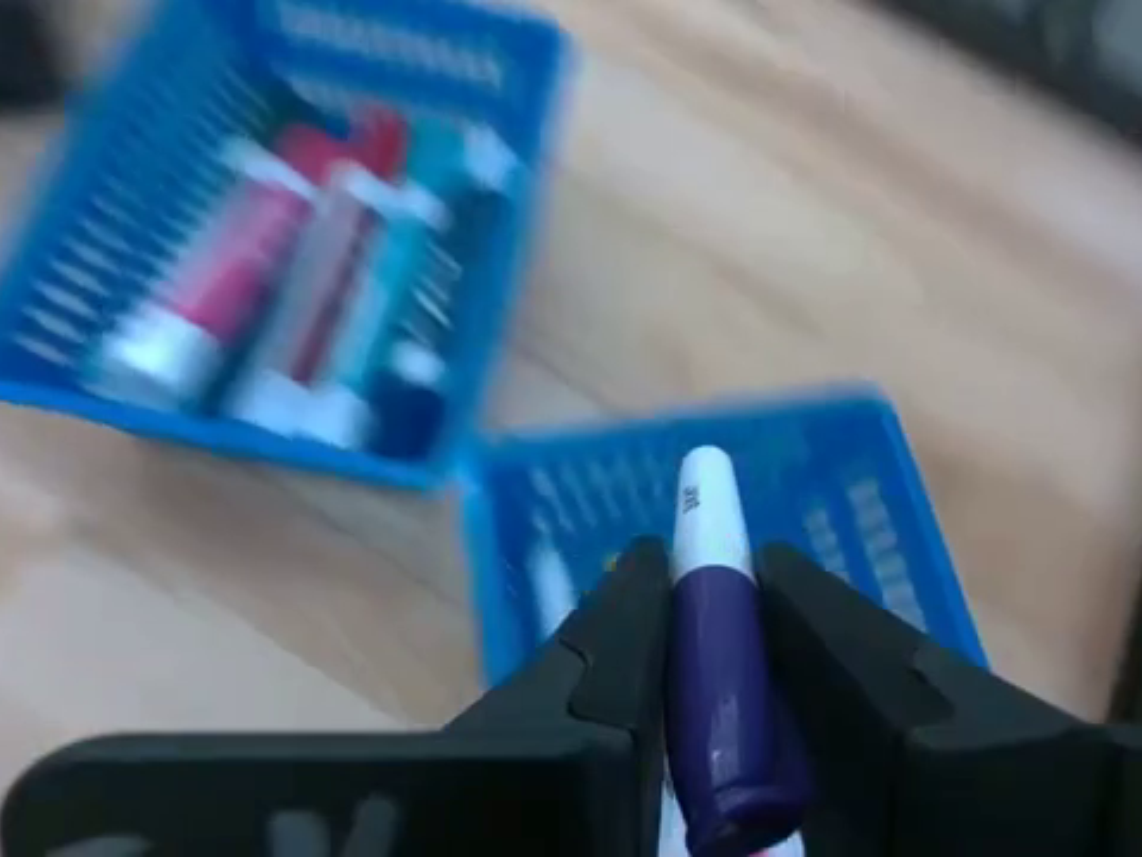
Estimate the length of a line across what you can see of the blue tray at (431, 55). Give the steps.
Real size ~ 11.7 cm
Opposite edges: (51, 159), (516, 268)
Size in the image = sqrt((516 - 51)**2 + (268 - 159)**2) = 478 px
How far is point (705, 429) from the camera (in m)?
0.19
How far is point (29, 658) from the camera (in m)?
0.20
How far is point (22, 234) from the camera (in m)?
0.18
